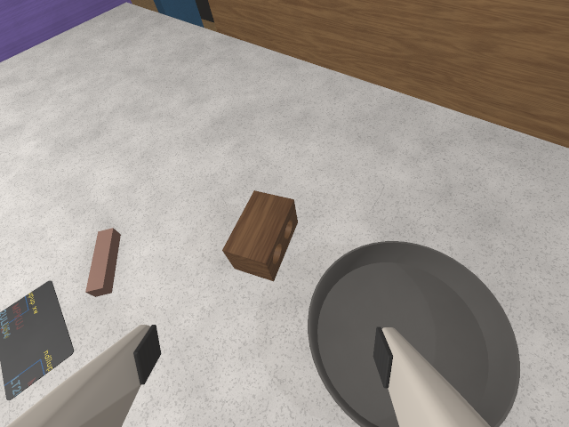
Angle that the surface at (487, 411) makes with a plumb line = 12°
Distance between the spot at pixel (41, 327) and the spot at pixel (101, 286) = 64 millimetres
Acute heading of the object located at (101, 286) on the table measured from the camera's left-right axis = 78°
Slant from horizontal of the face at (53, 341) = 0°
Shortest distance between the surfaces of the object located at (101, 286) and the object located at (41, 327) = 29 millimetres
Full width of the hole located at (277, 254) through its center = 18 millimetres
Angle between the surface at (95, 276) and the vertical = 90°
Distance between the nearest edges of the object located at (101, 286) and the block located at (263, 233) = 115 millimetres
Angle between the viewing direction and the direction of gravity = 35°
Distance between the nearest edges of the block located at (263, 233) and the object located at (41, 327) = 146 millimetres
